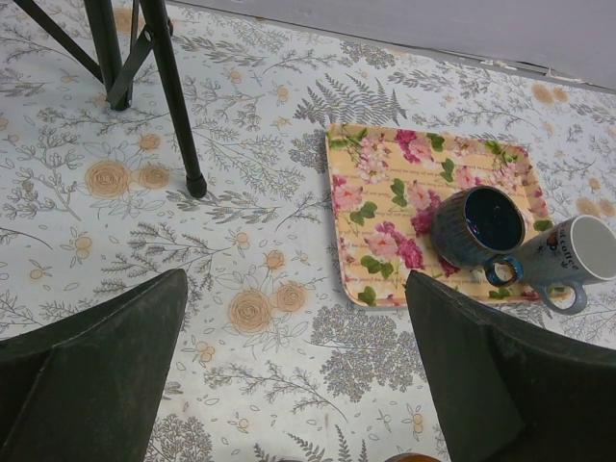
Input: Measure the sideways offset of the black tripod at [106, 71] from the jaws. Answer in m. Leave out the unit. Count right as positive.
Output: -0.171
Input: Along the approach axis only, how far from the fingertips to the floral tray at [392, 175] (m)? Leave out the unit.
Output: 0.256
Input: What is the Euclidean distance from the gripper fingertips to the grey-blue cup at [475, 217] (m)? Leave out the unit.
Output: 0.344
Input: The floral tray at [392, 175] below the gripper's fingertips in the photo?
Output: no
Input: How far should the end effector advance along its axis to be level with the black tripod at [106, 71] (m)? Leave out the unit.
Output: 0.237
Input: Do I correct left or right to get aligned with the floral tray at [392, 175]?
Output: right
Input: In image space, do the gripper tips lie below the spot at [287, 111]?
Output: yes
